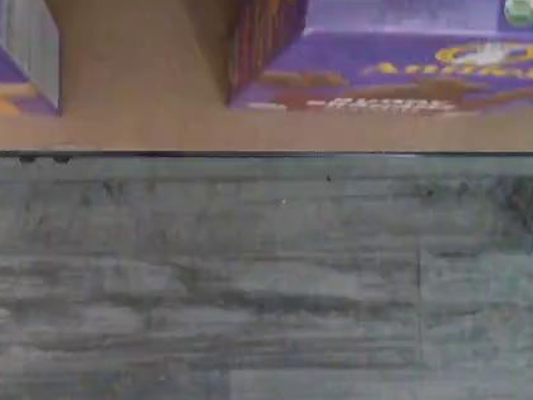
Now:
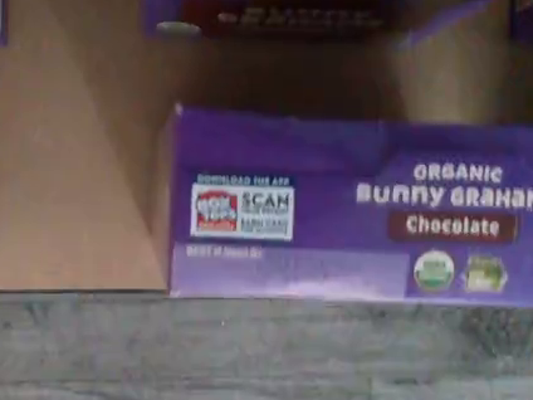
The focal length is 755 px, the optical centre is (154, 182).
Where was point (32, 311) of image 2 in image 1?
[109, 189]
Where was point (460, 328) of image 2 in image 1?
[502, 207]
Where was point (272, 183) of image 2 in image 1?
out of view
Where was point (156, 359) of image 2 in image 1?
[222, 233]
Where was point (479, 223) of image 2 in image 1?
out of view
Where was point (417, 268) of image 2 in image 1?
[507, 6]
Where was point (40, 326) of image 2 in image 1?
[117, 203]
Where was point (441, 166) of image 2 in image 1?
out of view
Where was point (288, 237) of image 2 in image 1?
out of view
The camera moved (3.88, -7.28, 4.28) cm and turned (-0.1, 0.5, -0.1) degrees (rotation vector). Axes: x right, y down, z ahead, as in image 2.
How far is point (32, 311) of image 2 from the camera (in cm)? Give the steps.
Same point in image 1: (109, 189)
Lens distortion: small
Without the rotation = (109, 189) rotated by (0.1, -0.5, 0.1) degrees = (102, 188)
Shift in y = 188 - 311 = -123 px
Pixels from centre = 188 - 182 = 6 px
Depth = (focal length × move down - pixels from centre × move ahead) / shift = (755 × (-7.28) - 6 × 4.28) / (-123) = (-5496.4 - 25.68) / (-123) = -5522.08 / (-123) = 44.9 cm
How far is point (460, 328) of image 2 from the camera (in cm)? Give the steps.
Same point in image 1: (502, 207)
Lens distortion: small
Without the rotation = (502, 207) rotated by (0.1, -0.5, 0.1) degrees = (494, 206)
Shift in y = 206 - 328 = -122 px
Pixels from centre = 206 - 182 = 24 px
Depth = (focal length × move down - pixels from centre × move ahead) / shift = (755 × (-7.28) - 24 × 4.28) / (-122) = (-5496.4 - 102.72) / (-122) = -5599.12 / (-122) = 45.9 cm
